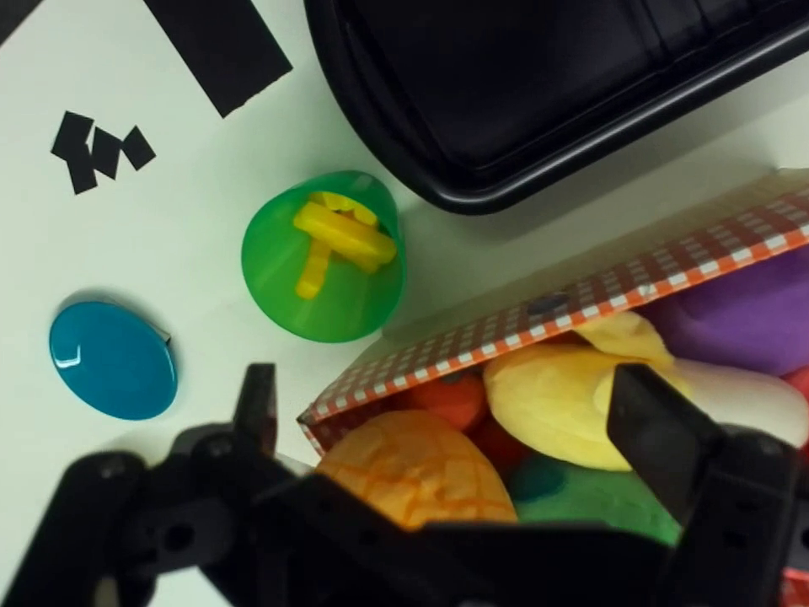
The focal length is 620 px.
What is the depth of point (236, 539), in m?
0.111
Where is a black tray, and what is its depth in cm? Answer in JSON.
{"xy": [495, 91], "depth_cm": 30.3}
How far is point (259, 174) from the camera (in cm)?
35.4
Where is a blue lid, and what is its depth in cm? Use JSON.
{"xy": [113, 361], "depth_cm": 44.2}
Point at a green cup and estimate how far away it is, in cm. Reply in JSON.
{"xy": [349, 310], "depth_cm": 32.2}
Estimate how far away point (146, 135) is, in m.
0.358
